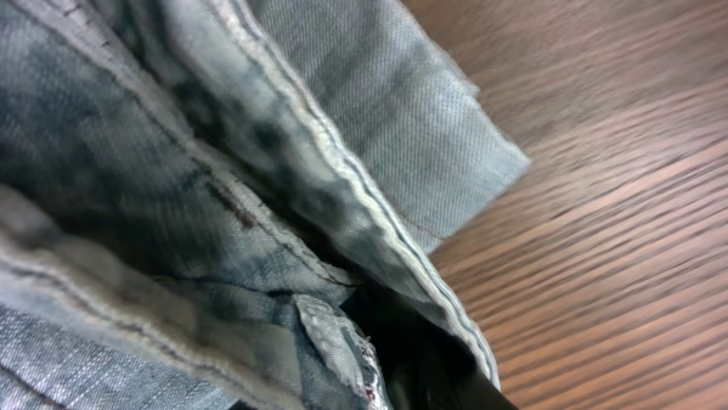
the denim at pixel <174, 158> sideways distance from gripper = left: 54 millimetres
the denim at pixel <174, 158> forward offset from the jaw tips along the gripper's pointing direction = 25 millimetres
